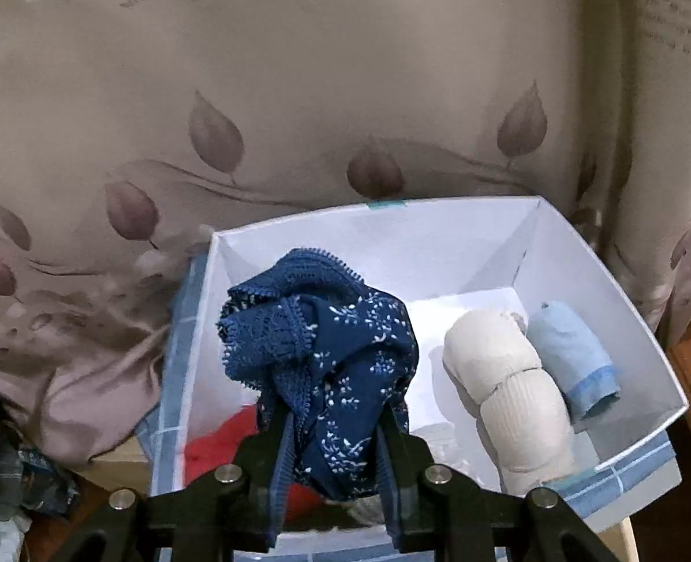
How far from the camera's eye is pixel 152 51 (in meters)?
0.214

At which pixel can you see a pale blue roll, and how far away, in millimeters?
[575, 356], 203 millimeters

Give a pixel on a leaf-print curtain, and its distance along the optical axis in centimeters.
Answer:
[280, 85], 25.8 centimeters

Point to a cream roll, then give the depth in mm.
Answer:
(511, 379), 213 mm

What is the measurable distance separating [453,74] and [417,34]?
4.6 centimetres

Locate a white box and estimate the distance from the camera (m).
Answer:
(626, 316), 0.193 m

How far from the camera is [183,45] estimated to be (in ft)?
0.715

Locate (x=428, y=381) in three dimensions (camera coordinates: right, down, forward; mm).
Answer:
(71, 84, 288)

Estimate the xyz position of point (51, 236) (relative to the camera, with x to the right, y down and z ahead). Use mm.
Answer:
(-336, -60, 303)

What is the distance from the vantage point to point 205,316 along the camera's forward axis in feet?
0.682

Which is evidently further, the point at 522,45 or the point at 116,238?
the point at 116,238

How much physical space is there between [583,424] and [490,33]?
12.76 inches

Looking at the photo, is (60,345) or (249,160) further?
(60,345)

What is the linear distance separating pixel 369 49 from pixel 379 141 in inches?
3.61

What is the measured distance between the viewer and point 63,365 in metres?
0.484

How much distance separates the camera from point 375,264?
1.028 ft

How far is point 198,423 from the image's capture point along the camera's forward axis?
0.531 ft

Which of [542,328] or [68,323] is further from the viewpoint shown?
[68,323]

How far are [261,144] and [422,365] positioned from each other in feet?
0.811

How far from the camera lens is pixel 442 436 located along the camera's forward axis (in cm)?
24.9

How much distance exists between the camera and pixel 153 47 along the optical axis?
212mm
